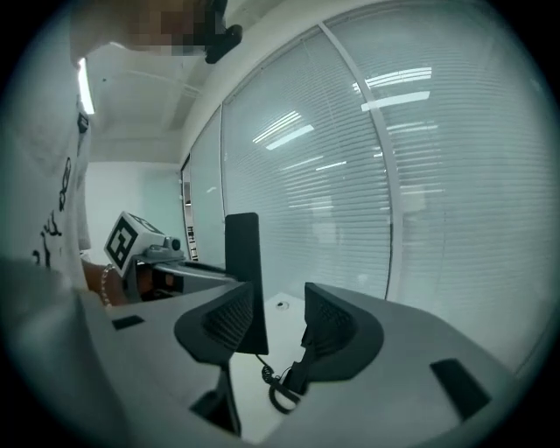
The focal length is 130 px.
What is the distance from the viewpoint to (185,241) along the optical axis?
8.124ft

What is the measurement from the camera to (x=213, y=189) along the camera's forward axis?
118.1 cm

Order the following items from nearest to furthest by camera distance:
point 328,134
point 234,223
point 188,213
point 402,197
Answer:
1. point 234,223
2. point 402,197
3. point 328,134
4. point 188,213

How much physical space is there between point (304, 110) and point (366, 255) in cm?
70.6

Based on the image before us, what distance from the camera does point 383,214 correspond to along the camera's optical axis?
39.7 cm

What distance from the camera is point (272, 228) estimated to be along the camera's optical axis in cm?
74.3

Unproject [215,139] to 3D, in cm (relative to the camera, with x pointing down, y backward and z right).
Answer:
(-79.7, -110.8, -63.2)

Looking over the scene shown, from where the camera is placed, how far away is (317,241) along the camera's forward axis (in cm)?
58.0

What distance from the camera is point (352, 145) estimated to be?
43.4 cm

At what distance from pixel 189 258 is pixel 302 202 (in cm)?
295.6

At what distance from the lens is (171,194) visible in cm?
228.5

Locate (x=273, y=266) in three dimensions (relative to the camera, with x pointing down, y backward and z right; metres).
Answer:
(0.276, -0.771, -0.040)

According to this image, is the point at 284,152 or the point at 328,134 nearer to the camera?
the point at 328,134

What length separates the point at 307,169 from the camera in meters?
0.569

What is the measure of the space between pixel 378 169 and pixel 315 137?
0.300 metres

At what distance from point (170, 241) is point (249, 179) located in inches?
28.31

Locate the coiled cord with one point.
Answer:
(268,374)
